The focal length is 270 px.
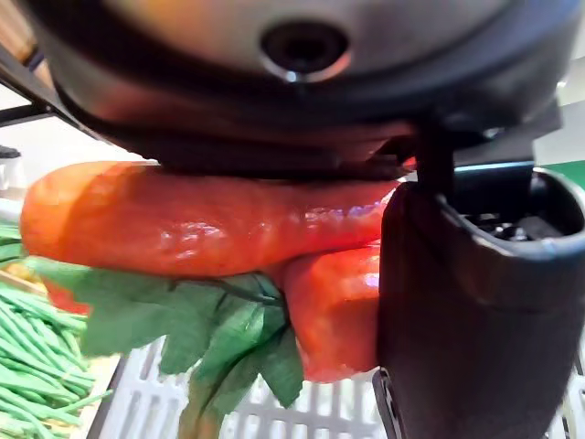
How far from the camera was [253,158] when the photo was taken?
0.204 feet

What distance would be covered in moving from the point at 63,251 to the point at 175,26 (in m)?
0.072

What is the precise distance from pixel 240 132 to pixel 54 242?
0.066 meters

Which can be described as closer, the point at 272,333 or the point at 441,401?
the point at 441,401

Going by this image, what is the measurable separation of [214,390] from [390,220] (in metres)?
0.080

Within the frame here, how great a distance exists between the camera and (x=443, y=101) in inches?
1.75

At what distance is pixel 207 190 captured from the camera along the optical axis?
7.5 cm

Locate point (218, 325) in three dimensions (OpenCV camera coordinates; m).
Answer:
(-0.027, 0.029, 0.087)

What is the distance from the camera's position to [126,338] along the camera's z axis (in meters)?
0.083

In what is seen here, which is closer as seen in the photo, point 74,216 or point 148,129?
point 148,129

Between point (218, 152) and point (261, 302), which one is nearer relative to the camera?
point (218, 152)

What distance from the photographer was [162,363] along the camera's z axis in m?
0.089

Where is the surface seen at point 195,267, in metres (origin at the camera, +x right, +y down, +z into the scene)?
(-0.030, 0.009, 0.075)

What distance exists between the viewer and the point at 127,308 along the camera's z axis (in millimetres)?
82

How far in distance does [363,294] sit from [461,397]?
0.031m

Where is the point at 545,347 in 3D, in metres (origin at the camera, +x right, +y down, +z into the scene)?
(0.042, 0.019, 0.046)

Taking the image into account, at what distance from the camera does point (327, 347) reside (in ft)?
0.252

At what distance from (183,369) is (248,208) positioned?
59 mm

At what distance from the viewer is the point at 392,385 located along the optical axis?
0.072 metres

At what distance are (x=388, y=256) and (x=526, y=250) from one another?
2.9 centimetres

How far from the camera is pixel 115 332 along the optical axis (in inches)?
3.22
